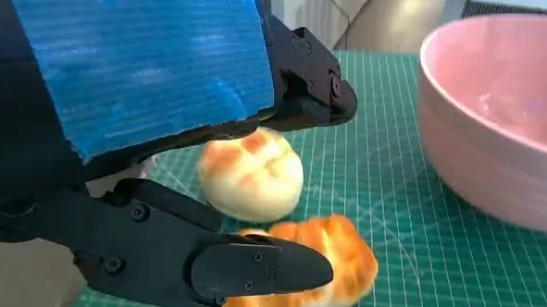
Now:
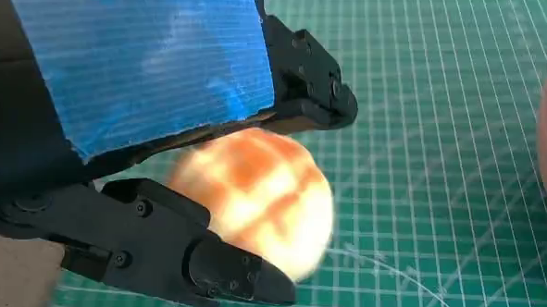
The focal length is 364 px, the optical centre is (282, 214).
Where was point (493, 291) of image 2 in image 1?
[401, 212]
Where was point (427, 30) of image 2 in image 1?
[375, 86]
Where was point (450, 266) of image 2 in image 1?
[376, 199]
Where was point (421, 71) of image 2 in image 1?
[369, 106]
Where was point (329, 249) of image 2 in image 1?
[303, 187]
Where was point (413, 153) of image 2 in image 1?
[359, 146]
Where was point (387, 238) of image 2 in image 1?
[339, 184]
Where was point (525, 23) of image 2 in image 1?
hidden
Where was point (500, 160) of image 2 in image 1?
[413, 151]
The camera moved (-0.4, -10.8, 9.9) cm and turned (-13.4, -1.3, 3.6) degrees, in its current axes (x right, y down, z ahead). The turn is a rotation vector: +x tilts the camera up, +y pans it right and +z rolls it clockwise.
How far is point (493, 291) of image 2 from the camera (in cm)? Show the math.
Match in image 1: (401, 212)
Lens distortion: small
Without the rotation = (401, 212) rotated by (13.4, 1.3, -3.6) degrees = (411, 117)
Parallax in y = 117 - 291 = -174 px
Pixels from centre = 117 - 214 = -97 px
Depth = (focal length · move down - pixels from centre · move ahead) / parallax = (364 · (-10.8) - (-97) · 9.9) / (-174) = (-3931.2 - (-960.3)) / (-174) = -2970.9 / (-174) = 17.1 cm
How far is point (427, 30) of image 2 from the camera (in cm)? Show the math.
Match in image 1: (375, 86)
Lens distortion: small
Without the rotation = (375, 86) rotated by (13.4, 1.3, -3.6) degrees = (384, -29)
Parallax in y = -29 - 30 = -59 px
Pixels from centre = -29 - 214 = -243 px
Depth = (focal length · move down - pixels from centre · move ahead) / parallax = (364 · (-10.8) - (-243) · 9.9) / (-59) = (-3931.2 - (-2405.7)) / (-59) = -1525.5 / (-59) = 25.9 cm
